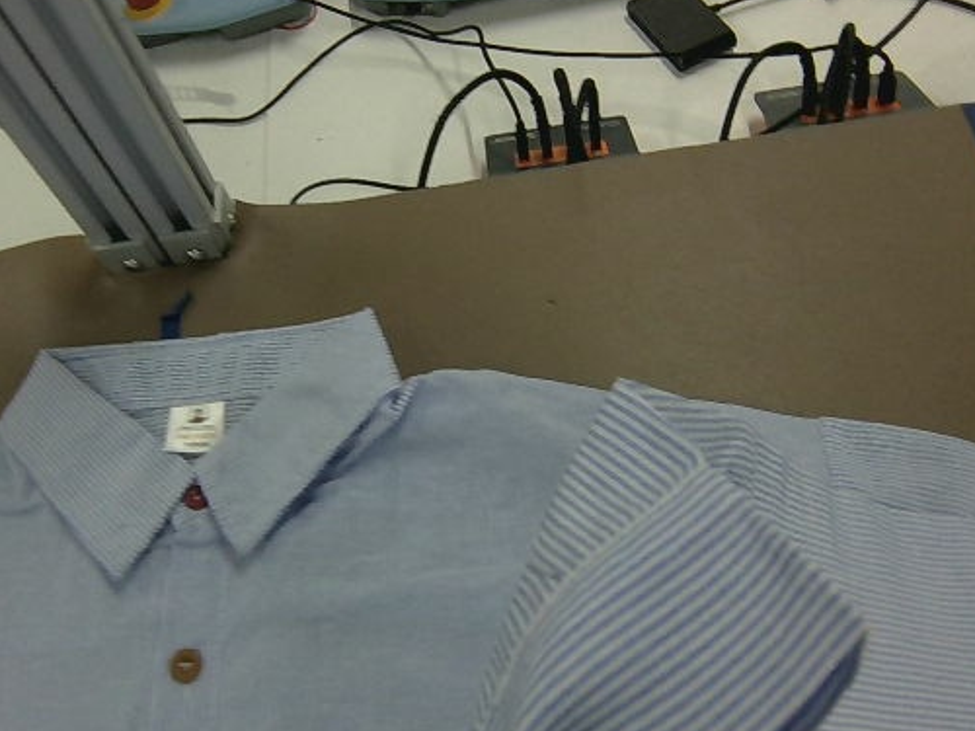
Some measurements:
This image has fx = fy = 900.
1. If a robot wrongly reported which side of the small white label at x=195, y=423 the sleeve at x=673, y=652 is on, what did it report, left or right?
Left.
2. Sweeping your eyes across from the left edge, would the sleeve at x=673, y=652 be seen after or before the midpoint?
After.
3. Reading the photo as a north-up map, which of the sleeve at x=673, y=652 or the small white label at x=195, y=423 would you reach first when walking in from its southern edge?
The sleeve.
